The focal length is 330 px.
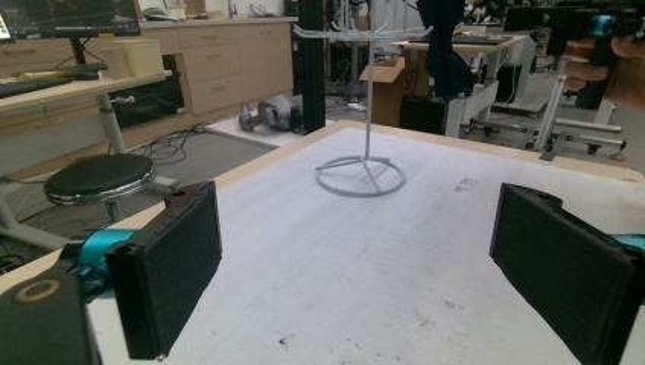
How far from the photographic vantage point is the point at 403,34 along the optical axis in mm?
399

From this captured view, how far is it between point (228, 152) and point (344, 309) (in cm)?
222.1

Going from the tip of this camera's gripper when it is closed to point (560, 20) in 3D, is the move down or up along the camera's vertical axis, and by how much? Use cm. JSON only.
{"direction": "up", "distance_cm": 18.4}

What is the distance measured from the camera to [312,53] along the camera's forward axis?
1411 millimetres

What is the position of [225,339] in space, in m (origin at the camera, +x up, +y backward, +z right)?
(-0.125, -0.261, -0.077)

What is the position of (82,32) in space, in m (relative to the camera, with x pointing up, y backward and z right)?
(0.695, -1.521, -1.114)

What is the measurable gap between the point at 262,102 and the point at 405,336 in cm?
253.1

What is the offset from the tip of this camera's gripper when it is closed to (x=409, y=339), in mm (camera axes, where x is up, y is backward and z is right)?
(-116, -143, 59)

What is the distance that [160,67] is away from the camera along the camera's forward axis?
5.018 feet

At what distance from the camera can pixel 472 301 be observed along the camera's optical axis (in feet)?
0.945

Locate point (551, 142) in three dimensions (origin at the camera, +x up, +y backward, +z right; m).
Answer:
(0.273, -2.243, 1.566)

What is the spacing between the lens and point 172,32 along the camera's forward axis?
98.70 inches

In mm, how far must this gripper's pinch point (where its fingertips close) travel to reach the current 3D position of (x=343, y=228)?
282

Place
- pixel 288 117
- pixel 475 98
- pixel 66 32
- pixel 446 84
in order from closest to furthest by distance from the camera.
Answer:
1. pixel 446 84
2. pixel 66 32
3. pixel 475 98
4. pixel 288 117

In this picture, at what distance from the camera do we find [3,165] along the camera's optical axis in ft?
4.603

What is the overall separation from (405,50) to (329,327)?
2276 millimetres

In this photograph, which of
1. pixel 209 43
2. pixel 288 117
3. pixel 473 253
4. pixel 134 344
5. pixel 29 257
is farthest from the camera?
pixel 209 43

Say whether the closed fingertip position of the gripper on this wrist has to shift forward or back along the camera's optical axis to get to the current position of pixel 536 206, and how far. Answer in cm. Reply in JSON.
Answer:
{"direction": "back", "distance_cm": 3.5}

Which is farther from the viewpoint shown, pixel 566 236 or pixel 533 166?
pixel 533 166

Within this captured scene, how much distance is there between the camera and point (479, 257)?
34.0 cm

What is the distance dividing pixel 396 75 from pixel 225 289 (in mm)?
2150

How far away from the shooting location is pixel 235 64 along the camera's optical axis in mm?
3009

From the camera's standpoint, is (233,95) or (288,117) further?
(233,95)

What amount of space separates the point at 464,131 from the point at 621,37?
2.443 metres

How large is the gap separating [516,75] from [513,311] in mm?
3415

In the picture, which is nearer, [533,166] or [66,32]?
[533,166]

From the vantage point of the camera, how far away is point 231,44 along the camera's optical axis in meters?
2.929
